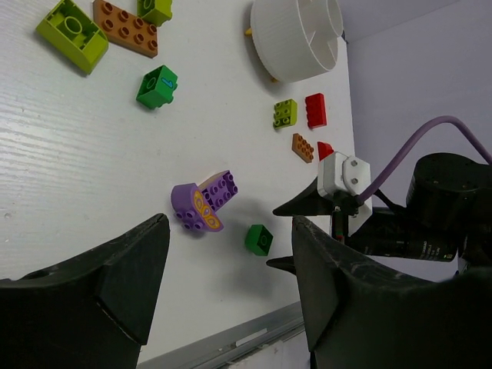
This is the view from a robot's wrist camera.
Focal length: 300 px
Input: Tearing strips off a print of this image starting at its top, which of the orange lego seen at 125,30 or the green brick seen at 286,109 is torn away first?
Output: the orange lego
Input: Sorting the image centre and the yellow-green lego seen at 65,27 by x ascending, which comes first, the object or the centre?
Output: the object
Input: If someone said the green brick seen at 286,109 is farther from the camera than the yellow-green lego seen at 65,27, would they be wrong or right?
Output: right
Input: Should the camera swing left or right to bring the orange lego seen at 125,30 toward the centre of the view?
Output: left
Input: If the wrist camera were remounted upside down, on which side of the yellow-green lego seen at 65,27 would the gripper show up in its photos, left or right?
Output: left
